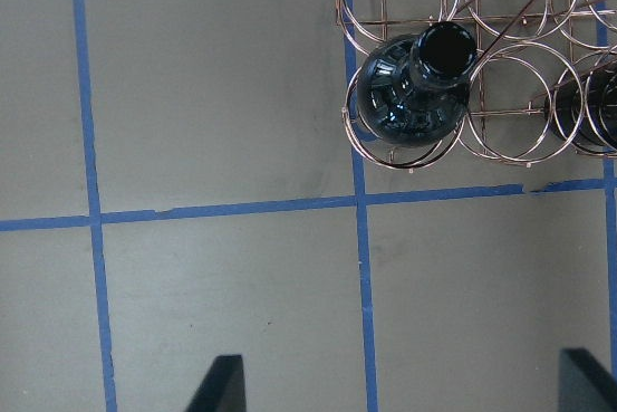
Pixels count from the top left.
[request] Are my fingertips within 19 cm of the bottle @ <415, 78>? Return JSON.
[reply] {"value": true}
